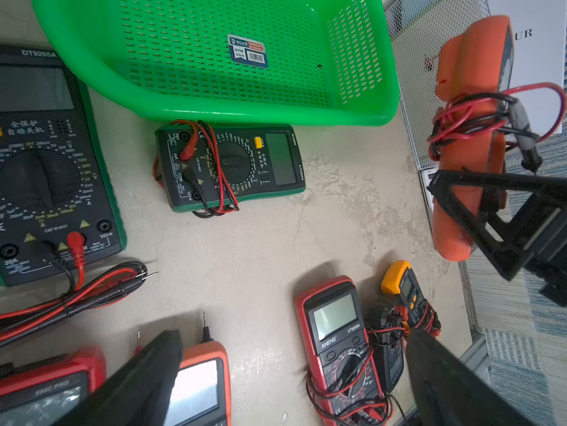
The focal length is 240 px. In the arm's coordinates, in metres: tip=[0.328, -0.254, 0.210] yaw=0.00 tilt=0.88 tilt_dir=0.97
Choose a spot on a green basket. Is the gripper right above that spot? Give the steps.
Green basket: pixel (223, 107)
Spot straight below the gripper: (192, 294)
Offset right in the image ≈ -0.009 m (as if seen from straight overhead; perspective puts the point's pixel right of the landing spot)
Offset up in the image ≈ 0.145 m
Image right, in the arm's axes = (cos(yaw), sin(yaw)) = (cos(0.00), sin(0.00)) = (1.000, 0.000)
Image up, in the arm's axes = (-sin(yaw), cos(yaw)) = (0.000, 1.000)
Move = offset right * image right + offset up * image up = -0.009 * (1.000, 0.000) + 0.145 * (0.000, 1.000) = (-0.009, 0.145) m
Goal = tip + move = (0.328, -0.254) + (-0.009, 0.145) = (0.319, -0.109) m
Length of the move = sqrt((-0.009)^2 + 0.145^2) = 0.145 m
Lined up (within 0.02 m)? 0.145 >= 0.02, so no
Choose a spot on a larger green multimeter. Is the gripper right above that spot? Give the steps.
Larger green multimeter: pixel (35, 166)
Spot straight below the gripper: (192, 294)
Offset right in the image ≈ -0.124 m
Offset up in the image ≈ 0.096 m
Image right, in the arm's axes = (cos(yaw), sin(yaw)) = (cos(0.00), sin(0.00)) = (1.000, 0.000)
Image up, in the arm's axes = (-sin(yaw), cos(yaw)) = (0.000, 1.000)
Move = offset right * image right + offset up * image up = -0.124 * (1.000, 0.000) + 0.096 * (0.000, 1.000) = (-0.124, 0.096) m
Goal = tip + move = (0.328, -0.254) + (-0.124, 0.096) = (0.204, -0.158) m
Length of the move = sqrt((-0.124)^2 + 0.096^2) = 0.157 m
Lined up (within 0.02 m)? 0.157 >= 0.02, so no
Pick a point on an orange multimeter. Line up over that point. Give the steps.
Orange multimeter: pixel (470, 92)
Spot straight below the gripper: (192, 294)
Offset right in the image ≈ 0.148 m
Offset up in the image ≈ 0.150 m
Image right, in the arm's axes = (cos(yaw), sin(yaw)) = (cos(0.00), sin(0.00)) = (1.000, 0.000)
Image up, in the arm's axes = (-sin(yaw), cos(yaw)) = (0.000, 1.000)
Move = offset right * image right + offset up * image up = 0.148 * (1.000, 0.000) + 0.150 * (0.000, 1.000) = (0.148, 0.150) m
Goal = tip + move = (0.328, -0.254) + (0.148, 0.150) = (0.476, -0.104) m
Length of the move = sqrt(0.148^2 + 0.150^2) = 0.211 m
Lined up before moving (within 0.02 m)? 0.211 >= 0.02, so no
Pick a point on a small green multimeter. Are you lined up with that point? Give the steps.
Small green multimeter: pixel (229, 170)
Spot straight below the gripper: (192, 294)
Offset right in the image ≈ 0.020 m
Offset up in the image ≈ 0.121 m
Image right, in the arm's axes = (cos(yaw), sin(yaw)) = (cos(0.00), sin(0.00)) = (1.000, 0.000)
Image up, in the arm's axes = (-sin(yaw), cos(yaw)) = (0.000, 1.000)
Move = offset right * image right + offset up * image up = 0.020 * (1.000, 0.000) + 0.121 * (0.000, 1.000) = (0.020, 0.121) m
Goal = tip + move = (0.328, -0.254) + (0.020, 0.121) = (0.348, -0.133) m
Length of the move = sqrt(0.020^2 + 0.121^2) = 0.123 m
Lined up (within 0.02 m)? 0.123 >= 0.02, so no
